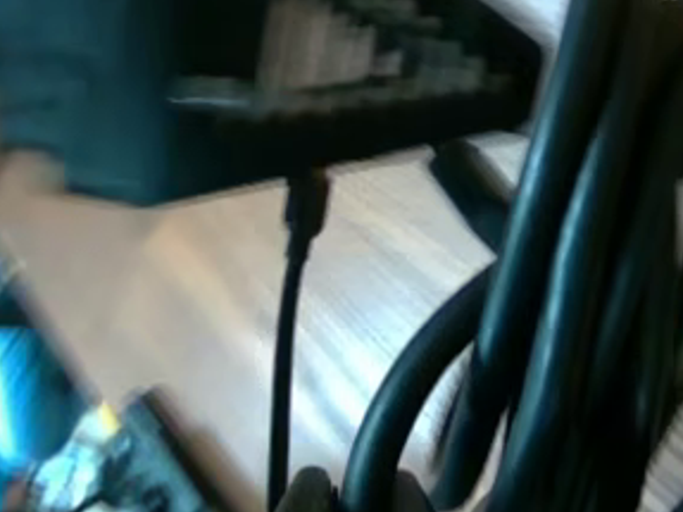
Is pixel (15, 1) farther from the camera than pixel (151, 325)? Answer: No
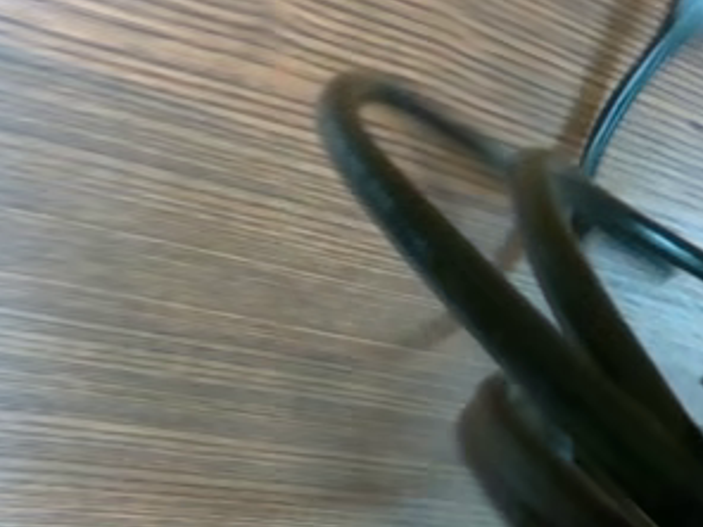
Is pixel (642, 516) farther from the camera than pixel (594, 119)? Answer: No
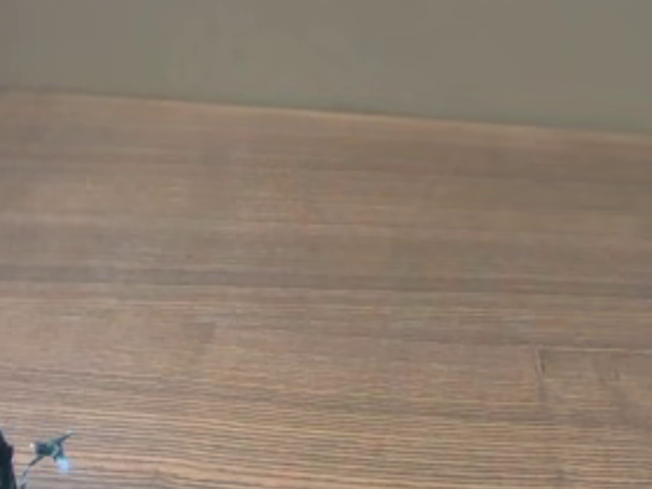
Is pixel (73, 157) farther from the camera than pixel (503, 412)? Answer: Yes
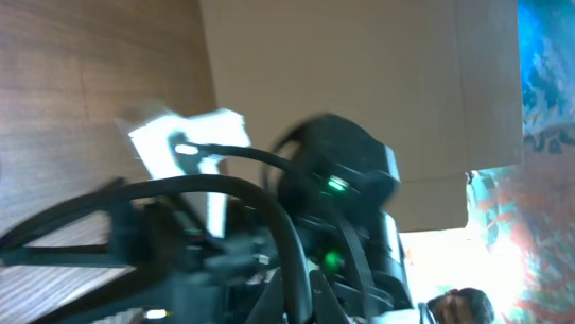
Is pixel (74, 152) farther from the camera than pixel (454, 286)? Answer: No
